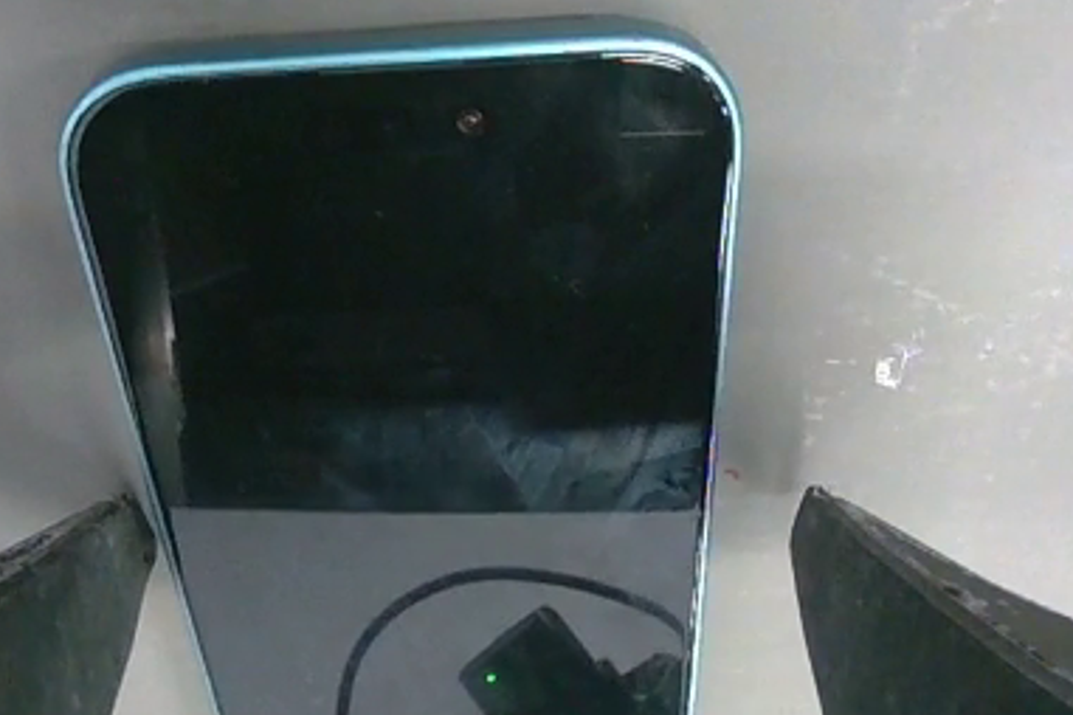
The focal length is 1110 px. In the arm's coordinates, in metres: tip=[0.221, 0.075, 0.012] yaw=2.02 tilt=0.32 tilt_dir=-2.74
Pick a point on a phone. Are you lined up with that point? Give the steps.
Phone: at (412, 271)
Spot straight below the gripper: (467, 516)
Error right in the image ≈ -0.007 m
Error up in the image ≈ 0.039 m
Image right, in the arm's axes = (cos(yaw), sin(yaw)) = (cos(2.02), sin(2.02)) = (-0.434, 0.901)
Image up, in the arm's axes = (-sin(yaw), cos(yaw)) = (-0.901, -0.434)
Move = error right × image right + error up × image up = -0.007 × (-0.434, 0.901) + 0.039 × (-0.901, -0.434) = (-0.032, -0.023) m
Target = tip + move = (0.221, 0.075) + (-0.032, -0.023) = (0.189, 0.052) m
Distance to move = √((-0.032)² + (-0.023)²) = 0.039 m
Lined up (within 0.02 m)? 0.039 ≥ 0.02, so no
